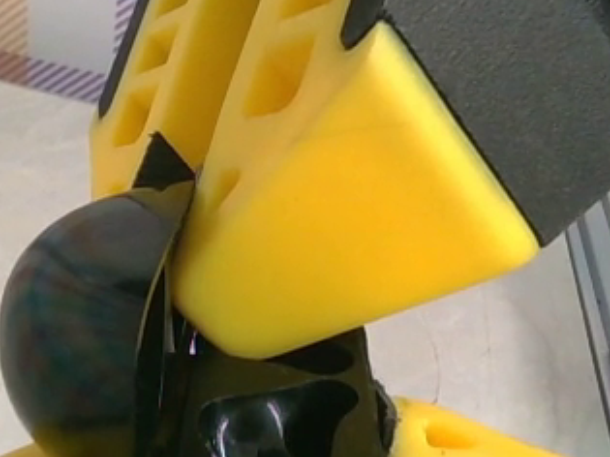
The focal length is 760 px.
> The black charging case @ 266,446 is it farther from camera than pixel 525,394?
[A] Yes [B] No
B
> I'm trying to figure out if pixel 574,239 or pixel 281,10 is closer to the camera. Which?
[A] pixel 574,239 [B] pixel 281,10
B
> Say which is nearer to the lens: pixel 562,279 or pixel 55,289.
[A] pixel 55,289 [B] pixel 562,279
A
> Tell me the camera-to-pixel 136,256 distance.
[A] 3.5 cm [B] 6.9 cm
B
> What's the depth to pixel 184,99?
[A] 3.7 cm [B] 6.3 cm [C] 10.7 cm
C
